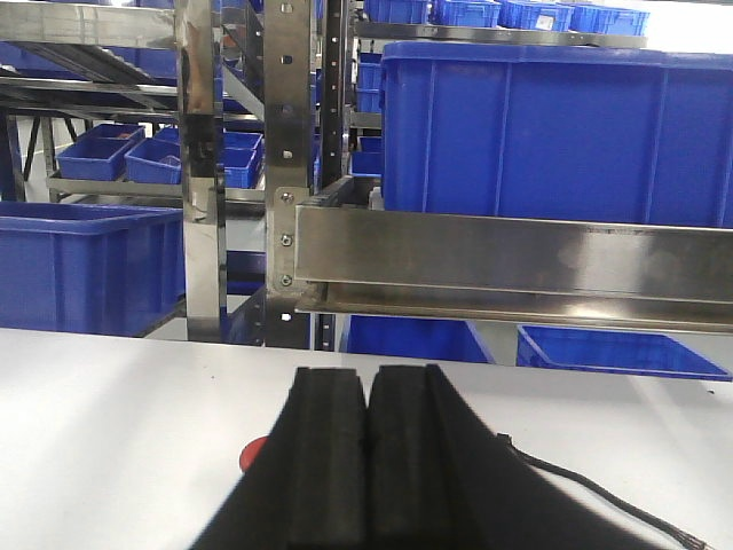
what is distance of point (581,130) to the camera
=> 0.506 m
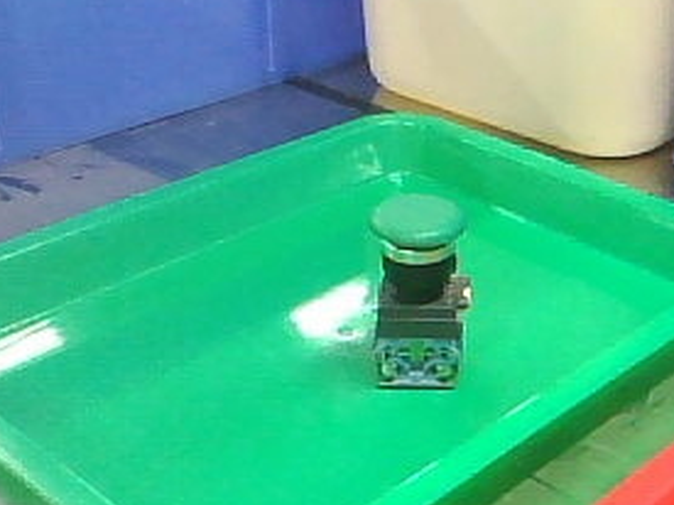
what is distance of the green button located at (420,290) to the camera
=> 0.468 m
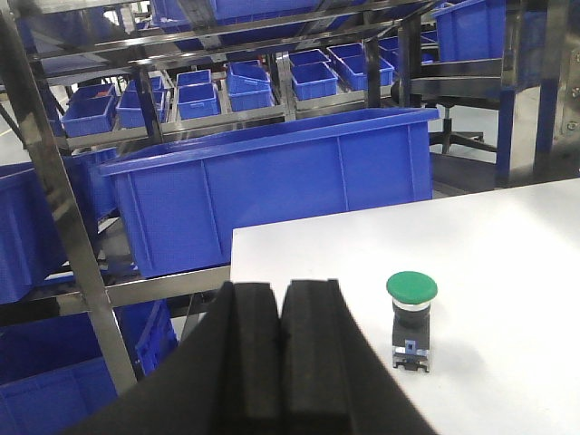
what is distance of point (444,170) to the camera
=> 0.919 m
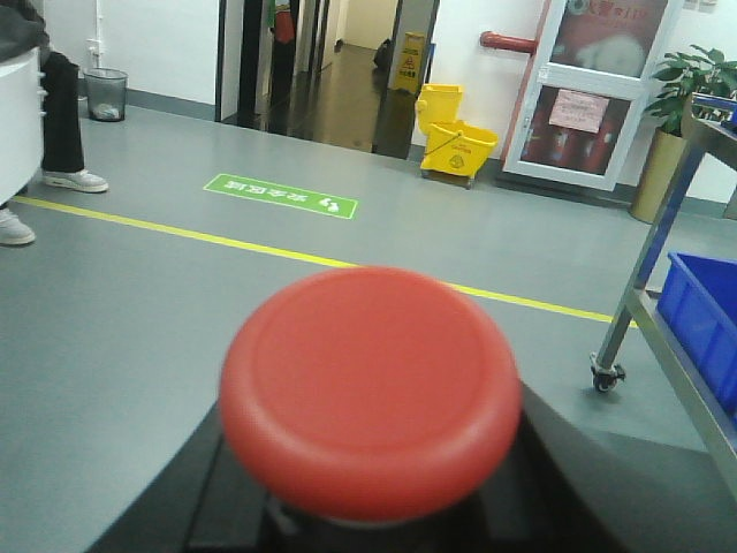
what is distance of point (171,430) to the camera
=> 1.410 m
